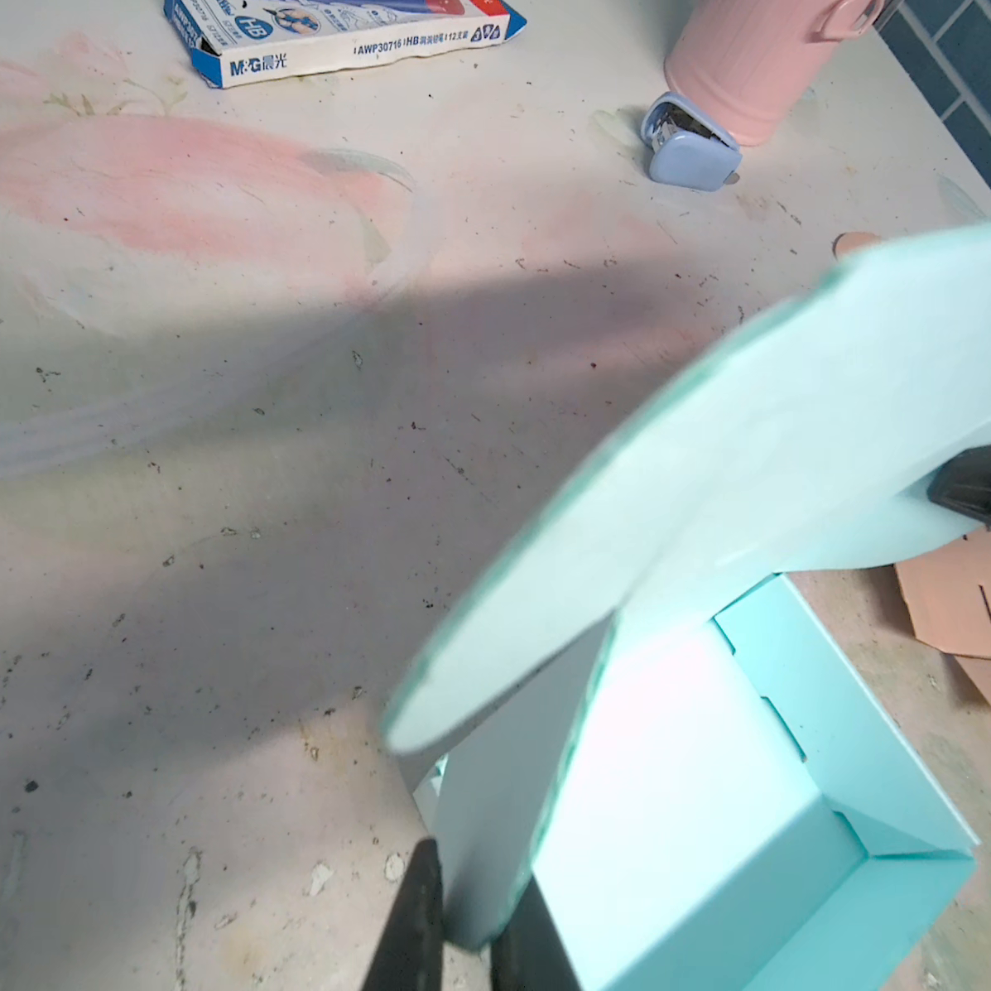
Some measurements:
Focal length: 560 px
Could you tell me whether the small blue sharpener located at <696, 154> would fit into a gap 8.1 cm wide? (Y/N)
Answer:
Y
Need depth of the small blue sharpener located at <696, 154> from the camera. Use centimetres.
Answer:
33.6
